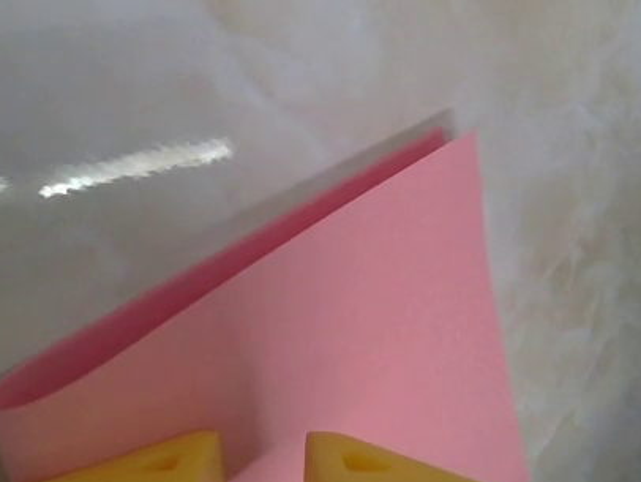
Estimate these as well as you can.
**Question:** Point 182,29 — depth? Tell me briefly.
**Answer:** The camera's distance to point 182,29 comes out to 0.084 m.

**Question:** how far away is point 379,150 from the camera in this shot
Use a full sentence.
**Answer:** Relative to the camera, point 379,150 sits at a depth of 0.111 m.

**Question:** Is point 98,187 nearer to the point the photo was taken from than point 498,369?
**Answer:** yes

**Question:** depth from camera for point 43,457
Use a full sentence.
**Answer:** In this image, the depth of point 43,457 is roughly 0.076 m.

